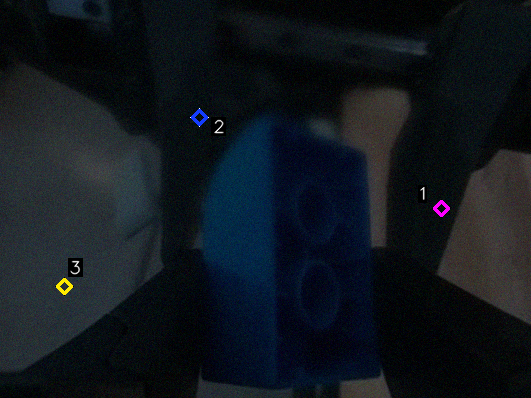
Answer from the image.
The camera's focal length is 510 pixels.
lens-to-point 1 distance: 11.8 centimetres
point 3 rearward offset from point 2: 268.1 centimetres
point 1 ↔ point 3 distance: 296.8 centimetres
